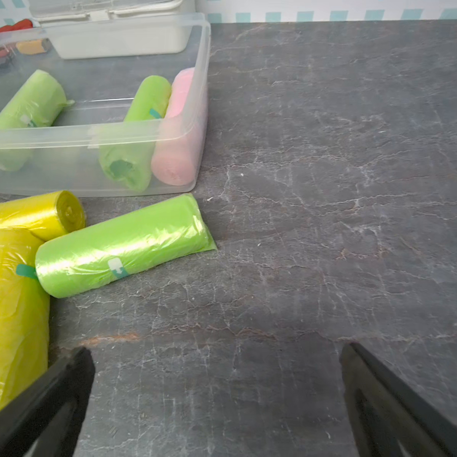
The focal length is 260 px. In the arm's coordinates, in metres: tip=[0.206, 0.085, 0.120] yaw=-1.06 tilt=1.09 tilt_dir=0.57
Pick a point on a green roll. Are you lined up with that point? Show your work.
Green roll: pixel (117, 248)
Spot straight below the gripper: (231, 393)
Offset right in the image ≈ -0.091 m
Offset up in the image ≈ 0.093 m
Image right, in the arm's axes = (cos(yaw), sin(yaw)) = (cos(-1.06), sin(-1.06)) = (0.489, -0.872)
Image up, in the arm's axes = (-sin(yaw), cos(yaw)) = (0.872, 0.489)
Move = offset right × image right + offset up × image up = -0.091 × (0.489, -0.872) + 0.093 × (0.872, 0.489) = (0.037, 0.125) m
New position = tip + move = (0.206, 0.085) + (0.037, 0.125) = (0.243, 0.210) m
Distance to move = √(0.037² + 0.125²) = 0.130 m
Lined up (within 0.02 m)? 0.130 ≥ 0.02, so no
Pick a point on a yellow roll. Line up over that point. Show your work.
Yellow roll: pixel (50, 214)
Spot straight below the gripper: (231, 393)
Offset right in the image ≈ -0.161 m
Offset up in the image ≈ 0.127 m
Image right, in the arm's axes = (cos(yaw), sin(yaw)) = (cos(-1.06), sin(-1.06)) = (0.489, -0.872)
Image up, in the arm's axes = (-sin(yaw), cos(yaw)) = (0.872, 0.489)
Move = offset right × image right + offset up × image up = -0.161 × (0.489, -0.872) + 0.127 × (0.872, 0.489) = (0.032, 0.202) m
New position = tip + move = (0.206, 0.085) + (0.032, 0.202) = (0.238, 0.287) m
Distance to move = √(0.032² + 0.202²) = 0.205 m
Lined up before the move (within 0.02 m)? 0.205 ≥ 0.02, so no
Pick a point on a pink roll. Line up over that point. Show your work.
Pink roll: pixel (178, 151)
Spot straight below the gripper: (231, 393)
Offset right in the image ≈ -0.040 m
Offset up in the image ≈ 0.169 m
Image right, in the arm's axes = (cos(yaw), sin(yaw)) = (cos(-1.06), sin(-1.06)) = (0.489, -0.872)
Image up, in the arm's axes = (-sin(yaw), cos(yaw)) = (0.872, 0.489)
Move = offset right × image right + offset up × image up = -0.040 × (0.489, -0.872) + 0.169 × (0.872, 0.489) = (0.128, 0.118) m
New position = tip + move = (0.206, 0.085) + (0.128, 0.118) = (0.334, 0.203) m
Distance to move = √(0.128² + 0.118²) = 0.174 m
Lined up before the move (within 0.02 m)? 0.174 ≥ 0.02, so no
